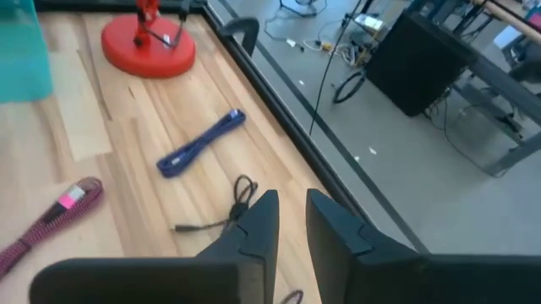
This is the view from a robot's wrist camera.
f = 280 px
Give the horizontal offset in the image from the fingertips to the teal bin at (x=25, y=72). Report lengths in m. Round it.
Left by 0.30 meters
Would moving the gripper 0.4 meters in its pointing direction leave it still before the teal bin? (yes/no)
No
